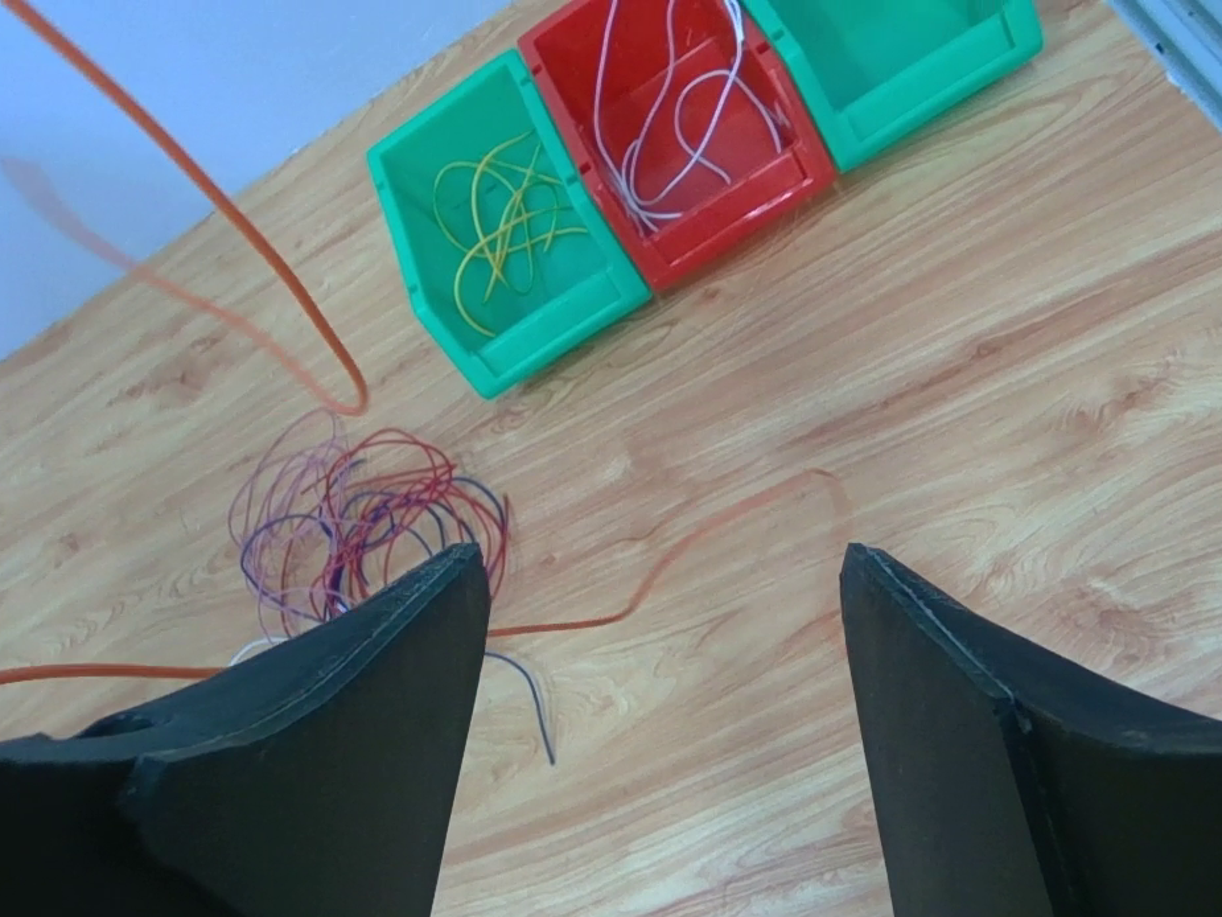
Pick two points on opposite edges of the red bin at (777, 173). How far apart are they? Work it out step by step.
Actual span ≈ 11.9 cm
Edges: (578, 172), (771, 49)
Span in the image = sqrt((771 - 578)^2 + (172 - 49)^2) = 229 px
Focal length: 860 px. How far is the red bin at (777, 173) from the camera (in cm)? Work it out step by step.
Depth = focal length * actual span / span in the image = 860 * 11.9 / 229 = 44.7 cm
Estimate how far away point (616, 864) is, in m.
0.425
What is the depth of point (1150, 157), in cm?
42.4
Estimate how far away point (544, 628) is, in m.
0.480
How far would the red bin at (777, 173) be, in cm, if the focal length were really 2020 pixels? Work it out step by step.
Depth = focal length * actual span / span in the image = 2020 * 11.9 / 229 = 105.0 cm
